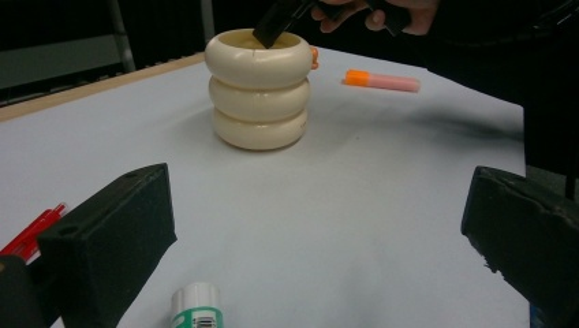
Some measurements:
Operator: Camera-to-spot at pixel [306, 286] range in mm? Digits only.
Robot: 181
Operator: How far into the scene is the cream ringed pot at [258, 89], counting from the camera in mm? Digits only.
Robot: 265
Operator: Is the camera more than 3000 mm away from the spot at pixel [41, 62]? Reply YES or NO.
Robot: NO
Operator: Farther one, the spot at pixel [415, 19] or the spot at pixel [78, 70]?
Robot: spot at pixel [78, 70]
Operator: camera to the spot at pixel [507, 122] distance pls
I need it in mm. Digits only.
Robot: 390
Operator: How far apart, point to point, are the cream ringed pot at [258, 89] and the spot at pixel [89, 168] in mm? Digits only.
Robot: 169
Operator: Is the distance from the camera to the spot at pixel [89, 168] smaller than the distance from the camera to the spot at pixel [490, 178]? Reply YES or NO.
Robot: NO
